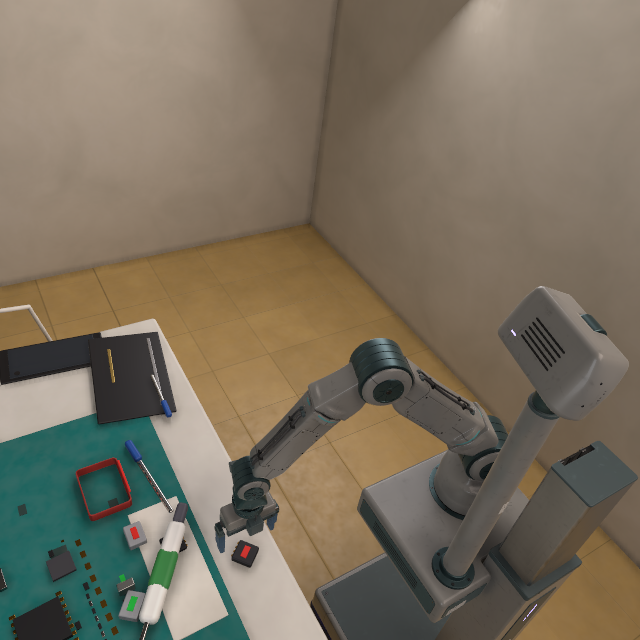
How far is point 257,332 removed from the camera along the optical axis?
3.05 metres

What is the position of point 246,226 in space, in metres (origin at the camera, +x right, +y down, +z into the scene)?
(-0.458, -0.582, 3.654)

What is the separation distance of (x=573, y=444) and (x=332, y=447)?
100.2cm

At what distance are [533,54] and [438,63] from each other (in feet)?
1.67

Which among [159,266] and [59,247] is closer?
[59,247]

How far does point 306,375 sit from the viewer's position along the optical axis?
285.8cm

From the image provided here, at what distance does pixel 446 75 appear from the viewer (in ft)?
8.24

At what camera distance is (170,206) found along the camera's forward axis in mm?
3288

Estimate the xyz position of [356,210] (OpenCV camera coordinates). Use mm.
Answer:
(210, -631, 3379)

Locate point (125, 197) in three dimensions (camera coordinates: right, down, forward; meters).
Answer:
(-1.032, -0.650, 3.114)

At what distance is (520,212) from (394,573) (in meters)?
1.45

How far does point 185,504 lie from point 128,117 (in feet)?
7.02

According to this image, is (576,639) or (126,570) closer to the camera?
(126,570)

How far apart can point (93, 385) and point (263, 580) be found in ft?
2.43

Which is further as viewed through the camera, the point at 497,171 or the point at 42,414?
the point at 497,171

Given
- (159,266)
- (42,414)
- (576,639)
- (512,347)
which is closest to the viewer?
(512,347)

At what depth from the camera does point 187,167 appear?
10.467 ft

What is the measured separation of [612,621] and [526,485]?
1.898 feet

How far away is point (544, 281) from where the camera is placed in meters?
2.34

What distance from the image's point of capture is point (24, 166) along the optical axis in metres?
2.75

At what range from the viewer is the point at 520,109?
7.319 feet

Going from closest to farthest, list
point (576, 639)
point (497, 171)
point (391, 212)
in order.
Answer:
point (576, 639) < point (497, 171) < point (391, 212)

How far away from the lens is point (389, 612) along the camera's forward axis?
71.00 inches
